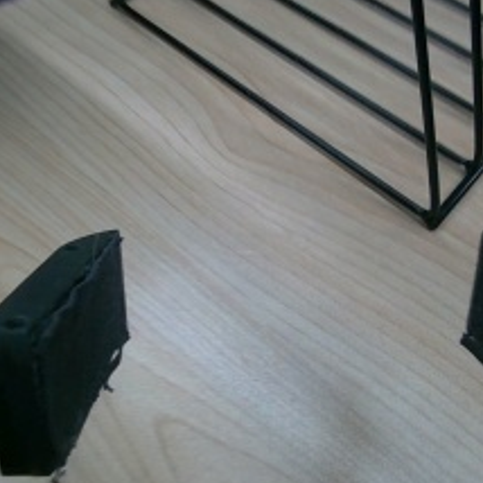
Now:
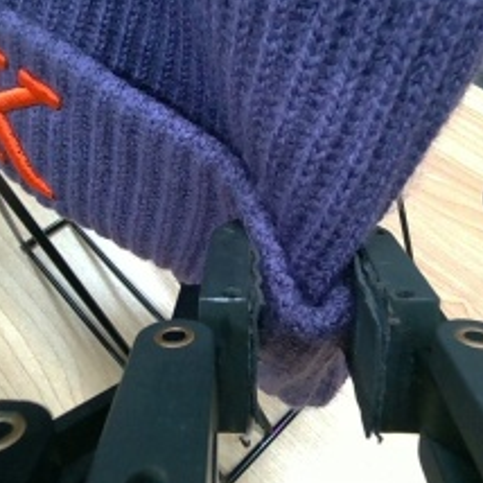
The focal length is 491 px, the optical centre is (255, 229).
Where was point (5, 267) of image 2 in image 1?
[93, 21]
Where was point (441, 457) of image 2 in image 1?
on the gripper
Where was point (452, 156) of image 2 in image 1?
out of view
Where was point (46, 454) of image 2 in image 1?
on the gripper
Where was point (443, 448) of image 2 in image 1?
on the gripper
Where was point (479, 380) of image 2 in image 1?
on the gripper
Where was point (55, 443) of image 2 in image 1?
on the gripper
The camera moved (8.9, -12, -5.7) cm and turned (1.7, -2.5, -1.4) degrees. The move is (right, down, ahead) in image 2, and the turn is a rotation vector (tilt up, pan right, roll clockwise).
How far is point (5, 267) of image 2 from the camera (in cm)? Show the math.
Match in image 1: (93, 21)
Lens distortion: small
Without the rotation = (93, 21) rotated by (-1.7, 2.5, 1.4) degrees = (123, 37)
Shift in y = 37 − 267 = -230 px
Pixels from centre = 37 − 229 = -192 px
Depth = (focal length × move down − pixels from centre × move ahead) ÷ shift = (491 × (-12) − (-192) × (-5.7)) ÷ (-230) = (-5892 − 1094.4) ÷ (-230) = -6986.4 ÷ (-230) = 30.4 cm
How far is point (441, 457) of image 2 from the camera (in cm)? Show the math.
Match in image 1: it moves with the camera, so can't triangulate
Estimated depth ≈ 6.9 cm
